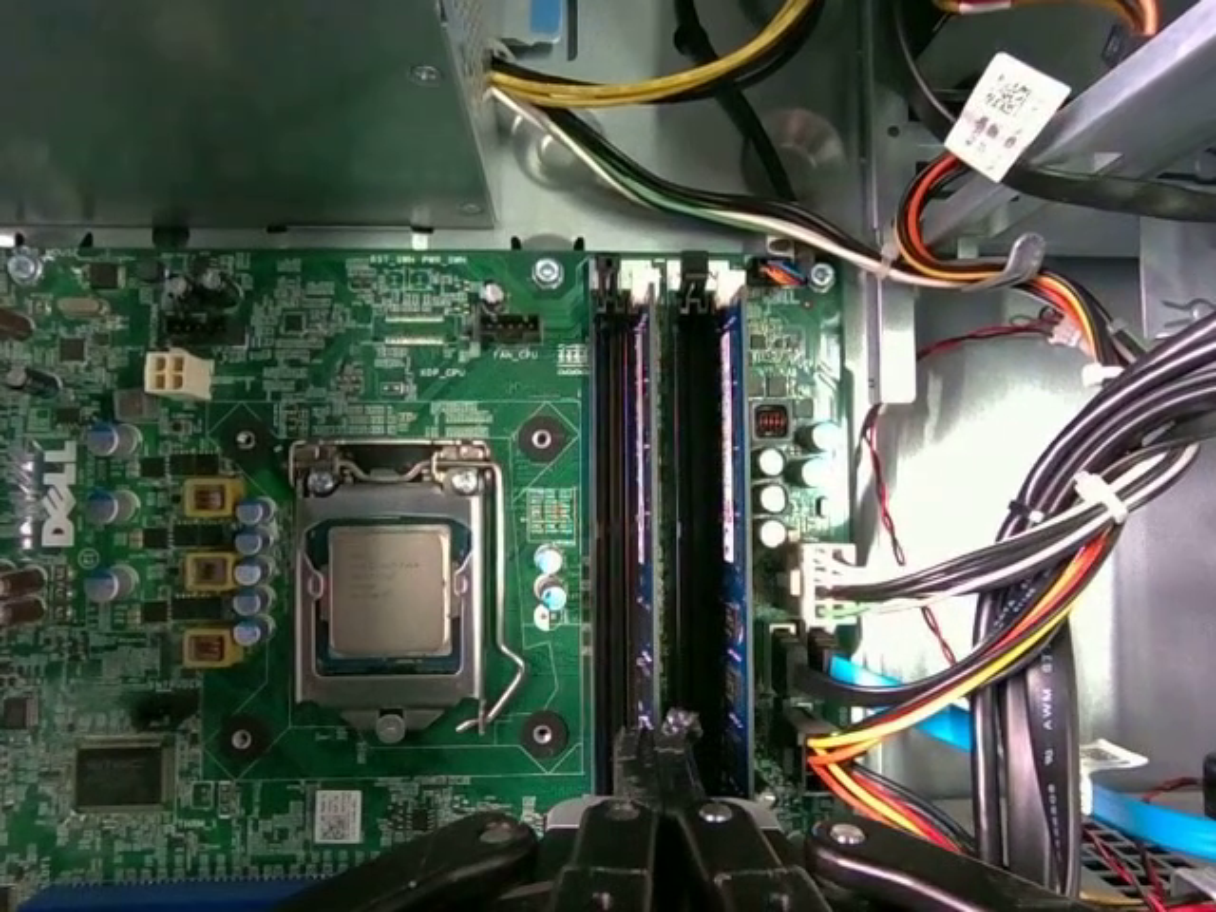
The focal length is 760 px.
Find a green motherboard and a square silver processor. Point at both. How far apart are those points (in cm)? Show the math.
Green motherboard: at (380, 341), depth ≈ 19.4 cm
Square silver processor: at (392, 593), depth ≈ 18.6 cm
Gap across the image ≈ 6.4 cm
Depth gap = 19.4 - 18.6 = 0.8 cm
Total distance = √(gap across the image² + depth gap²) = √(6.4² + 0.8²) = 6.4 cm
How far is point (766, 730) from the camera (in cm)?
18.4
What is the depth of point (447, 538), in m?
0.188
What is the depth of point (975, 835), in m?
0.150
